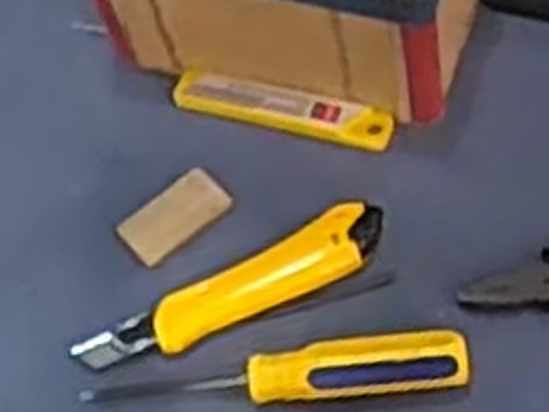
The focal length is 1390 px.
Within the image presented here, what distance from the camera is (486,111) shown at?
831 millimetres

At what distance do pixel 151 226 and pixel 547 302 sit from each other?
23.2 cm

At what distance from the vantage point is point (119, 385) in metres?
0.77

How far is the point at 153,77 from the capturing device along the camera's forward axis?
34.66 inches

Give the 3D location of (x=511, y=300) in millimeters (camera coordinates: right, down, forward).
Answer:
(126, 50, 741)

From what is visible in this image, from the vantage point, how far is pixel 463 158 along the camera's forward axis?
0.81 metres

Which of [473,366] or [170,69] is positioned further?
[170,69]

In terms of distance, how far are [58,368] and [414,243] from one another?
0.683 feet

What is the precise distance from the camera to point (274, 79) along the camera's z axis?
843mm

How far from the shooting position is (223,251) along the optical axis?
0.80 m

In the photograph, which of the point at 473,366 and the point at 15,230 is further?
the point at 15,230

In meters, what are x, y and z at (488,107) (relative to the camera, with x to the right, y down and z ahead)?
(0.129, -0.059, 0.832)

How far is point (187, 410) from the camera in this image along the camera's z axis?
748 mm

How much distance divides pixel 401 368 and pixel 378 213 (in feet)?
0.34

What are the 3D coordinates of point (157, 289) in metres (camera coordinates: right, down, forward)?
(-0.065, 0.046, 0.794)

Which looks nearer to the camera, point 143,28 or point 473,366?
point 473,366

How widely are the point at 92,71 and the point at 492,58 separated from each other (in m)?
0.26

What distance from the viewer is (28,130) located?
0.89 meters

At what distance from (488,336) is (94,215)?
24.6 centimetres

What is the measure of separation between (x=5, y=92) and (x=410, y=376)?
0.34 metres

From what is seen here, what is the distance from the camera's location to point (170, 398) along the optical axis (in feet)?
2.48
